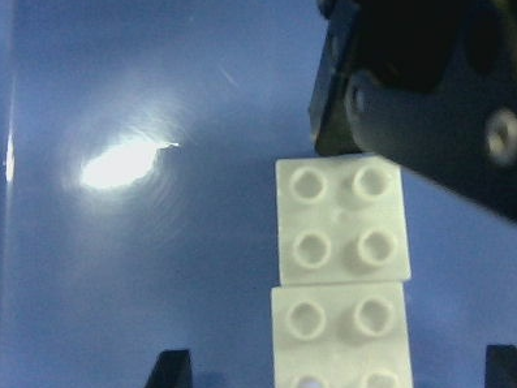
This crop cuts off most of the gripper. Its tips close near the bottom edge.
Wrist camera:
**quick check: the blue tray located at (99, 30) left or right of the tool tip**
left

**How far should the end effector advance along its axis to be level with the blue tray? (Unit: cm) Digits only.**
4.3

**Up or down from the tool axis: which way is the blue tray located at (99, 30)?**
up

